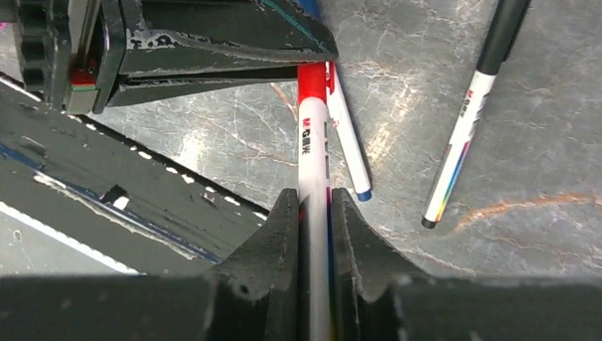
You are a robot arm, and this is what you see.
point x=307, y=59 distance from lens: 156 millimeters.
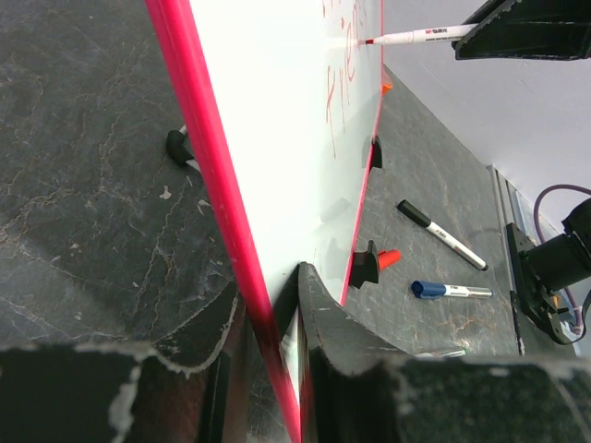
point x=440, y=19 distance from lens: 693 millimeters.
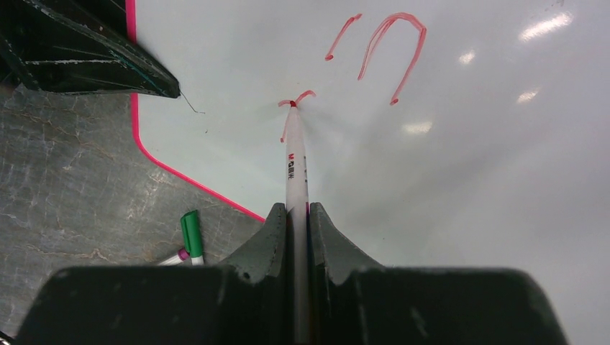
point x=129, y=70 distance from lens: 189 millimeters.
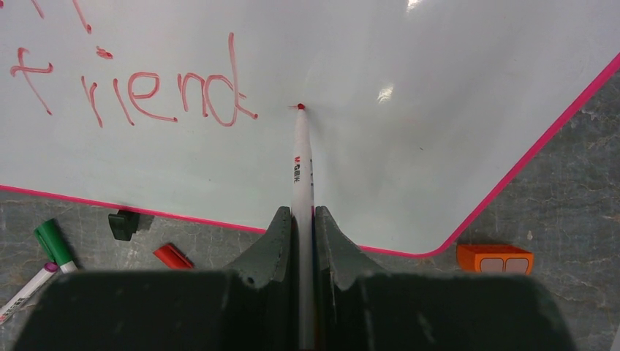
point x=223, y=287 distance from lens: 32 millimeters.
